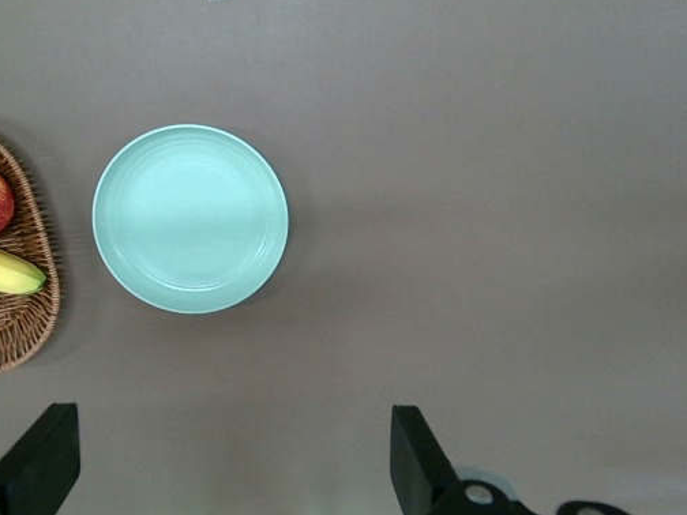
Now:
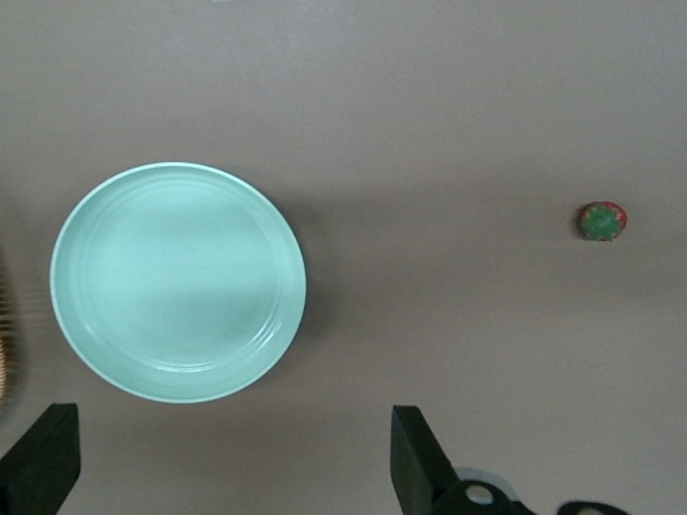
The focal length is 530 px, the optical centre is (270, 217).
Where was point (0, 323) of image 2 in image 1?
[53, 257]
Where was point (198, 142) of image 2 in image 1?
[201, 109]
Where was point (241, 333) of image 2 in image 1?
[240, 258]
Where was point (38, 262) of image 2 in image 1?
[81, 208]
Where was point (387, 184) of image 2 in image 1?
[348, 137]
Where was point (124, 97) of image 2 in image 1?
[143, 77]
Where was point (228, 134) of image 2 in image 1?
[224, 102]
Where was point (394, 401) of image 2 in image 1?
[363, 310]
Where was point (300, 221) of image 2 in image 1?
[282, 168]
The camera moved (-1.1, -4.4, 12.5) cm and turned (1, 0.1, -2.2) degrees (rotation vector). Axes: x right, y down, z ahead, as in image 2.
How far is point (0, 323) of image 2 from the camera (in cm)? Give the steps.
Match in image 1: (53, 257)
Lens distortion: small
Corrected for the turn = (53, 257) rotated by (-1, -0.1, 2.2) degrees = (50, 258)
Parallax in y = 258 - 323 = -65 px
Pixels from centre = 258 - 217 = 41 px
Depth = (focal length * move down - pixels from centre * move ahead) / parallax = (530 * (-4.4) - 41 * 12.5) / (-65) = (-2332 - 512.5) / (-65) = -2844.5 / (-65) = 43.8 cm
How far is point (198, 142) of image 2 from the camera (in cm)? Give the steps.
Match in image 1: (201, 109)
Lens distortion: small
Corrected for the turn = (201, 109) rotated by (-1, -0.1, 2.2) degrees = (204, 116)
Parallax in y = 116 - 142 = -26 px
Pixels from centre = 116 - 217 = -101 px
Depth = (focal length * move down - pixels from centre * move ahead) / parallax = (530 * (-4.4) - (-101) * 12.5) / (-26) = (-2332 - (-1262.5)) / (-26) = -1069.5 / (-26) = 41.1 cm
